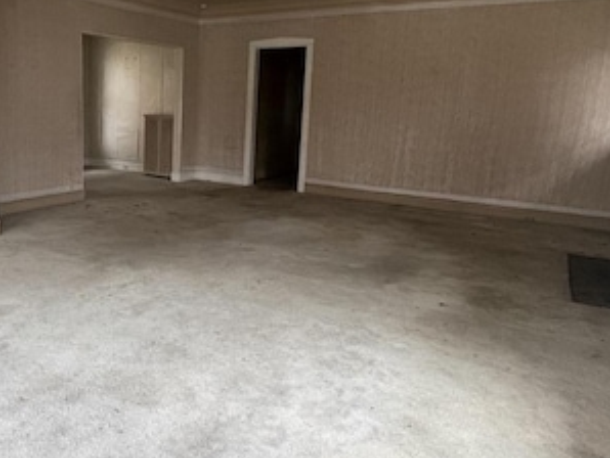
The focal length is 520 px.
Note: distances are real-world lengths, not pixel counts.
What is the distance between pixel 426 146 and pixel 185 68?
12.5 feet

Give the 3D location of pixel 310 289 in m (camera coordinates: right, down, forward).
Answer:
(-0.02, 0.41, 3.91)

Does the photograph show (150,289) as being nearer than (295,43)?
Yes

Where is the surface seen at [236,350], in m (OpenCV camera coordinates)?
(-0.40, 0.64, 2.86)

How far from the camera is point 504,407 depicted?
2.67 m

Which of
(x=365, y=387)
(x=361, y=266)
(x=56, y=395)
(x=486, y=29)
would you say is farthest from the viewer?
(x=486, y=29)

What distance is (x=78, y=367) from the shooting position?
8.13ft

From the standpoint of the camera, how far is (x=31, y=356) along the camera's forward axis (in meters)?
2.50

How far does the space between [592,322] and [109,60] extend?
26.3 ft

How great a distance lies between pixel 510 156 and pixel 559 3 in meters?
1.82

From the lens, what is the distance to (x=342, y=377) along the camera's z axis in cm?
274

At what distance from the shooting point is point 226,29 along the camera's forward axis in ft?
26.5

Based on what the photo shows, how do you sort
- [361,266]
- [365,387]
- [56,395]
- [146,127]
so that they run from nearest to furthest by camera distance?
[56,395] < [365,387] < [361,266] < [146,127]

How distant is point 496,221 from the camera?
6.95 m

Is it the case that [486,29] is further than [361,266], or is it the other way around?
[486,29]

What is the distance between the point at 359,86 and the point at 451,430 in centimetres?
585

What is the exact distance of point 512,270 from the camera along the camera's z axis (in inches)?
192

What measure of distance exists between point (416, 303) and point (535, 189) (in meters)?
3.86

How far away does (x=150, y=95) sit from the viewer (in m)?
8.47

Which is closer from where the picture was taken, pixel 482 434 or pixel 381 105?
pixel 482 434

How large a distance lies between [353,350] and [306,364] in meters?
0.33

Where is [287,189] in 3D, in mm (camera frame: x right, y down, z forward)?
(-370, -658, 8281)

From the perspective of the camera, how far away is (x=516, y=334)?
351 cm
